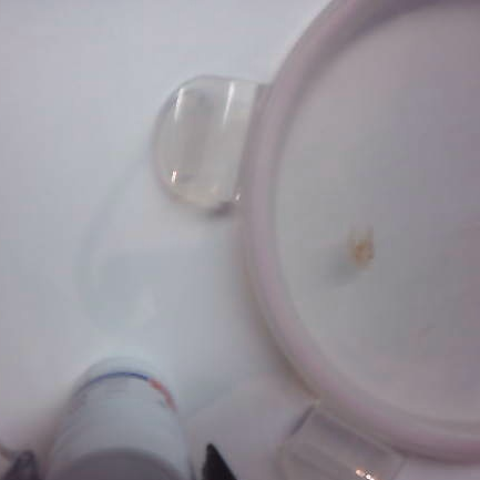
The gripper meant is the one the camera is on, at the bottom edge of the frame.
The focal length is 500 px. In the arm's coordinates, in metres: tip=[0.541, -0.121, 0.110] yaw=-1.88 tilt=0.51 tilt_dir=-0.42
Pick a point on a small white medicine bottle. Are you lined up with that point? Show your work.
Small white medicine bottle: at (123, 445)
Going straight down, the gripper lands at: (121, 468)
Offset right in the image ~ 0.001 m
Offset up in the image ~ 0.003 m
Image right, in the arm's axes = (cos(yaw), sin(yaw)) = (cos(-1.88), sin(-1.88)) = (-0.304, -0.953)
Image up, in the arm's axes = (-sin(yaw), cos(yaw)) = (0.953, -0.304)
Move = offset right * image right + offset up * image up = 0.001 * (-0.304, -0.953) + 0.003 * (0.953, -0.304) = (0.003, -0.002) m
Goal = tip + move = (0.541, -0.121) + (0.003, -0.002) = (0.544, -0.123) m
Distance to move = sqrt(0.003**2 + (-0.002)**2) = 0.004 m
Lined up (within 0.02 m)? 0.004 < 0.02, so yes
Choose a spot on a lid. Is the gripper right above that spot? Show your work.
Lid: at (384, 222)
Going straight down, the gripper lands at: (121, 468)
Offset right in the image ~ 0.078 m
Offset up in the image ~ 0.053 m
Image right, in the arm's axes = (cos(yaw), sin(yaw)) = (cos(-1.88), sin(-1.88)) = (-0.304, -0.953)
Image up, in the arm's axes = (-sin(yaw), cos(yaw)) = (0.953, -0.304)
Move = offset right * image right + offset up * image up = 0.078 * (-0.304, -0.953) + 0.053 * (0.953, -0.304) = (0.027, -0.090) m
Goal = tip + move = (0.541, -0.121) + (0.027, -0.090) = (0.568, -0.211) m
Distance to move = sqrt(0.027**2 + (-0.090)**2) = 0.094 m
Lined up (within 0.02 m)? 0.094 >= 0.02, so no
